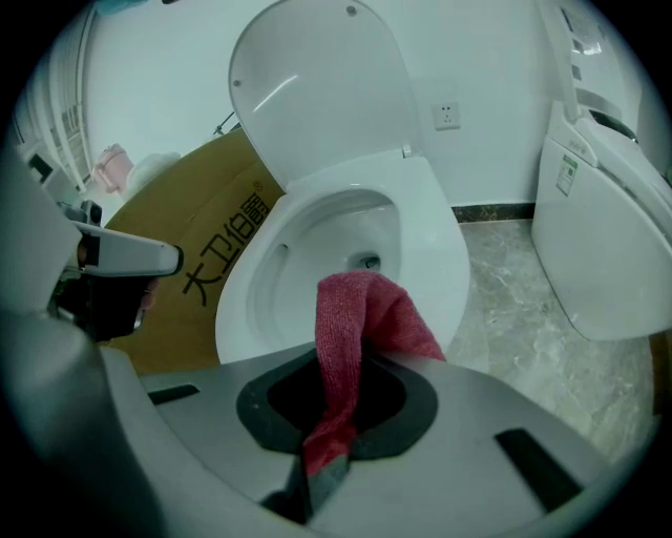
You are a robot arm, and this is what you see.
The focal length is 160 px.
**How far is pixel (211, 359) from where the picture was taken? No need to be exact.**
11 inches

**Which one is more in the foreground, pixel (358, 228) or the white oval toilet seat at pixel (438, 225)?**
the white oval toilet seat at pixel (438, 225)

**Quick check: how far is pixel (436, 299) from the white oval toilet seat at pixel (438, 225)? No need to be exact.**
3 inches

**Compute the depth of pixel (452, 218) in camera coordinates. No need to be exact.**
6 inches

